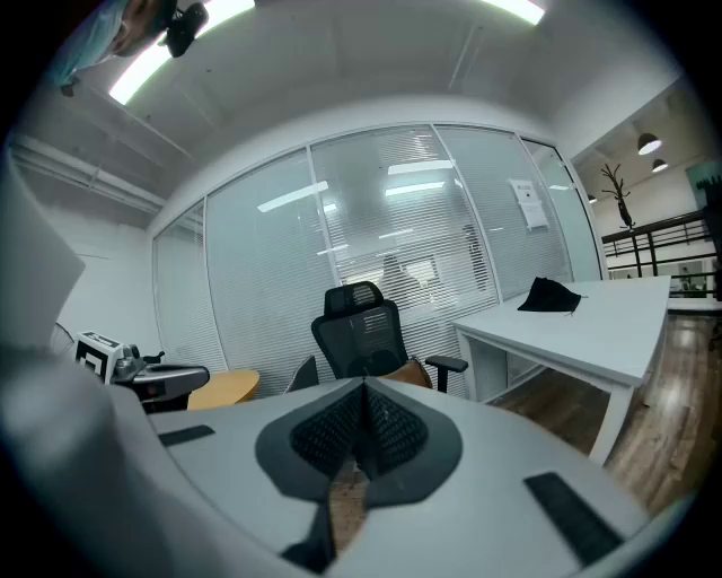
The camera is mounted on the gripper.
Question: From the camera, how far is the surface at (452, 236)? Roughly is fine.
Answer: 1.05 m.

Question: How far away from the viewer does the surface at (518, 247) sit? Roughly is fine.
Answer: 1.02 m.

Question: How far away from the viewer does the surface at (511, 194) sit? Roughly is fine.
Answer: 1.03 m.

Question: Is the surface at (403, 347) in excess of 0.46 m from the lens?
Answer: Yes.

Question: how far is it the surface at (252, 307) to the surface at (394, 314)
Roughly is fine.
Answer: 0.99 m.

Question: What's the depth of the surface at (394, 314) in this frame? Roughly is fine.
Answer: 1.01 m.

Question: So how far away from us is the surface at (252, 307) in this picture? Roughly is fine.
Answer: 1.10 m.

